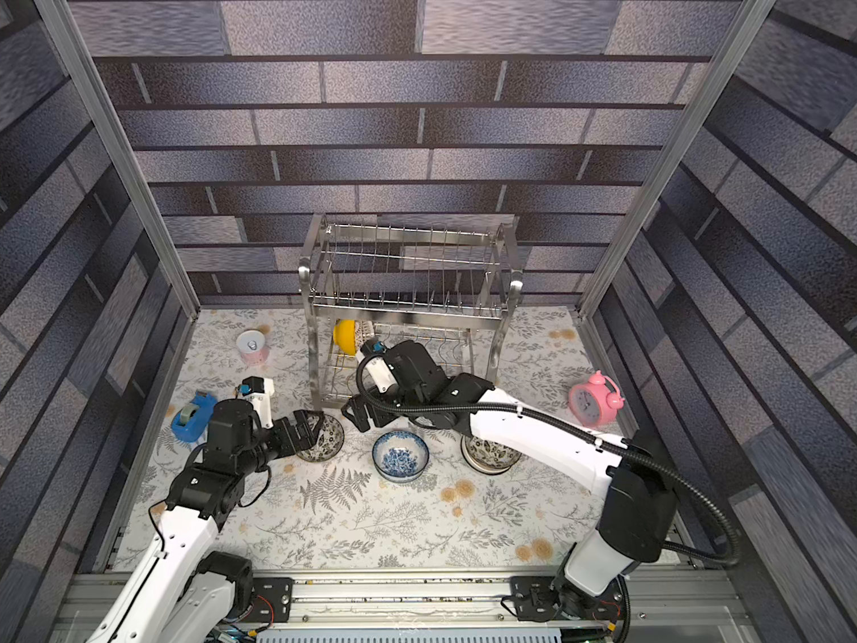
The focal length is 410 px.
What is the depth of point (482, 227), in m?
1.071
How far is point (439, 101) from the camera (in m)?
0.847
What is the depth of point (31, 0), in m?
0.679
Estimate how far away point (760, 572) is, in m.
0.712
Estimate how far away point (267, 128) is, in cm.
87.8
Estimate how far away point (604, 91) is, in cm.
83.2
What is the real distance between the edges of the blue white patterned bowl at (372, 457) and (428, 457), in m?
0.120
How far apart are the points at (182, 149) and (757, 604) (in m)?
1.426
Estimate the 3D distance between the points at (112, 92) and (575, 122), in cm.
95.6
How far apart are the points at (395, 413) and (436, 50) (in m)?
0.685
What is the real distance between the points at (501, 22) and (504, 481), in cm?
90.2
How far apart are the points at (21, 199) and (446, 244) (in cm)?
89.1
